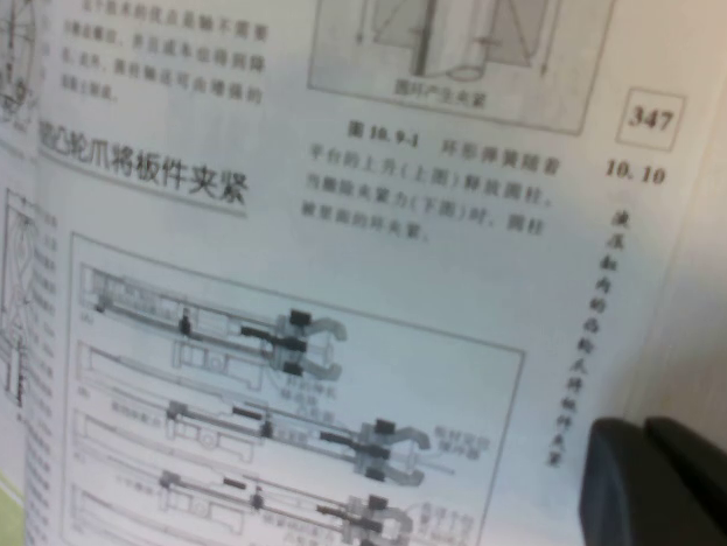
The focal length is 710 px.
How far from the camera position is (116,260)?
0.612 feet

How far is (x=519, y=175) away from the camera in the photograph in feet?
0.491

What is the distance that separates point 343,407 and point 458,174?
61 mm

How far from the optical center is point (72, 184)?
18.9 cm

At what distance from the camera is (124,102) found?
17.7cm

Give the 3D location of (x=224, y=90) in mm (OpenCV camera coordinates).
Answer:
(-32, -43, 167)

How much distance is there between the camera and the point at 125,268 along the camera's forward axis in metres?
0.186

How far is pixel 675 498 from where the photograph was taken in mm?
90

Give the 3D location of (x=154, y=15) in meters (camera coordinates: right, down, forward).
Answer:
(-0.049, -0.061, 0.170)

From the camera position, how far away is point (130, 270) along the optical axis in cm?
18.5

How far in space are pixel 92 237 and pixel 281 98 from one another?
6.6 centimetres

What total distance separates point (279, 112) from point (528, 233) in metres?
0.063

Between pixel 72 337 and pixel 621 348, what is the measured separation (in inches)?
5.63

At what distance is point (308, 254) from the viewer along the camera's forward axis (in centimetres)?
16.7

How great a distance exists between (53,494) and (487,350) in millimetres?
140

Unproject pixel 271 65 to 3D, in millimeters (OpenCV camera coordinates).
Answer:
(-21, -47, 162)

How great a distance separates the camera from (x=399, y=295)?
0.160 metres

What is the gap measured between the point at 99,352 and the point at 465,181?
111mm
